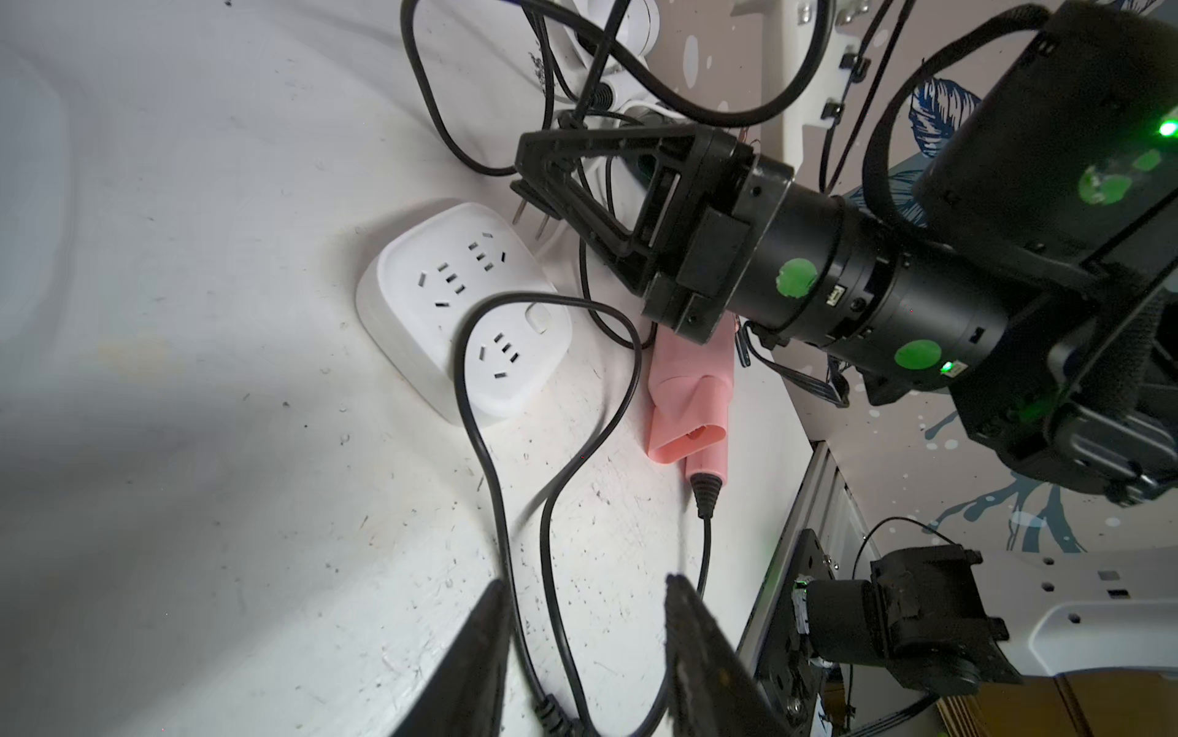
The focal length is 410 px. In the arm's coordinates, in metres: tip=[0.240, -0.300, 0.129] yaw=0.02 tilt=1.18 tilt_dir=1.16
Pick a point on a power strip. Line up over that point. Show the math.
Power strip: at (460, 259)
Where the gripper would land: (383, 604)
Gap right in the picture ~ -0.010 m (as if seen from straight overhead; perspective puts the point's pixel right of the landing spot)
Gap up in the picture ~ 0.143 m
Picture right, in the arm's axes = (cos(yaw), sin(yaw)) = (cos(0.02), sin(0.02)) = (1.000, 0.020)
Picture up, in the arm's axes = (-sin(yaw), cos(yaw)) = (-0.020, 1.000)
Move = gap right * picture right + gap up * picture up = -0.010 * (1.000, 0.020) + 0.143 * (-0.020, 1.000) = (-0.013, 0.143) m
Goal = tip + move = (0.240, -0.300) + (-0.013, 0.143) = (0.227, -0.157) m
Distance to move = sqrt((-0.013)**2 + 0.143**2) = 0.144 m
Already lined up (within 0.02 m)? 0.144 >= 0.02, so no
